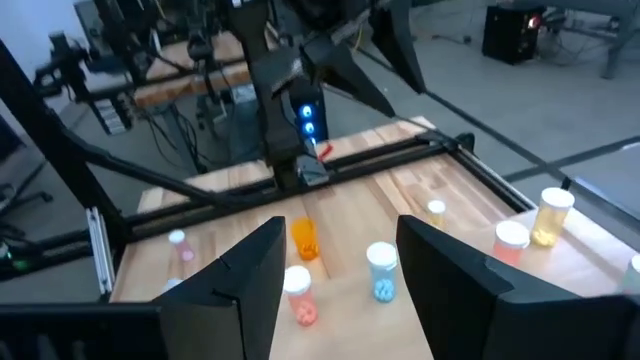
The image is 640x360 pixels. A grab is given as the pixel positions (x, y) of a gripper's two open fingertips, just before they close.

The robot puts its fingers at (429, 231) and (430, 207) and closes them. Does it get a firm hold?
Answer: Yes

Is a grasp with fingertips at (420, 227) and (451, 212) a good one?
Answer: Yes

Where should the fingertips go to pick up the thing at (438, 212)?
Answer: [[422, 223], [446, 214]]

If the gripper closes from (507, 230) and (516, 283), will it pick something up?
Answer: Yes

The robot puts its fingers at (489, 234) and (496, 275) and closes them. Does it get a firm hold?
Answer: Yes

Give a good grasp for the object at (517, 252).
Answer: [[478, 245], [536, 264]]

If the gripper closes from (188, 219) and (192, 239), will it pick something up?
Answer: No

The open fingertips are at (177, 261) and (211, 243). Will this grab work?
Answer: No

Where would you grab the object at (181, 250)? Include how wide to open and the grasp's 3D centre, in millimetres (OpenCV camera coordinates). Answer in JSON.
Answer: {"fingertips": [[169, 249], [196, 241]], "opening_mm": 51, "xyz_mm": [-248, 126, 598]}

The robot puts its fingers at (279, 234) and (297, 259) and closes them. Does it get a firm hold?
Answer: No

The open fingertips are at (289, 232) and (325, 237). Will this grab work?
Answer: Yes

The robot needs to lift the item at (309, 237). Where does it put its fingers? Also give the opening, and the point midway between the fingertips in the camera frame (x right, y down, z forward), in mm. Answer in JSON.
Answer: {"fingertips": [[290, 238], [321, 239]], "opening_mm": 55, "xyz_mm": [-21, 105, 557]}

